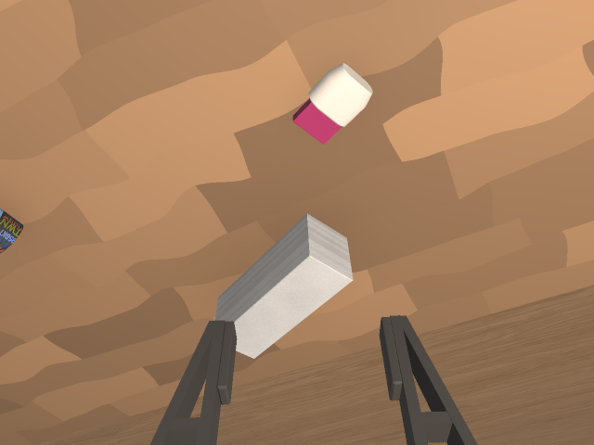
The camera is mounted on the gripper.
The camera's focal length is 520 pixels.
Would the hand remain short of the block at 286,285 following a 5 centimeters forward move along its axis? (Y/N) Y
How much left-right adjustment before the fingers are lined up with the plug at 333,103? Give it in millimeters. 12 millimeters right
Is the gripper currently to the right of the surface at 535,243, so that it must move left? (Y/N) N
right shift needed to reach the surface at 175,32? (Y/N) N
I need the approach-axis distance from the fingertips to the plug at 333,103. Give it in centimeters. About 9.9 centimeters
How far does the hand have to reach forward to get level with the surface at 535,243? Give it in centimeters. About 11.6 centimeters
